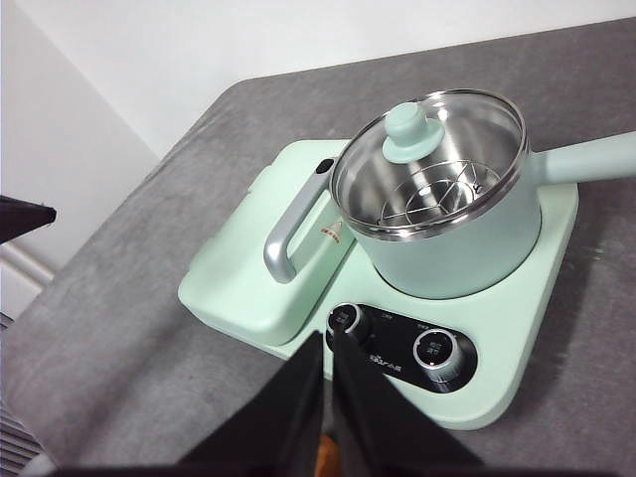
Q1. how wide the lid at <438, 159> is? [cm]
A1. 10.0 centimeters.

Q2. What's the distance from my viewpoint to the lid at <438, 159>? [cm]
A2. 35.6 centimeters.

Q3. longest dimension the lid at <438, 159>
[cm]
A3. 15.3 centimeters.

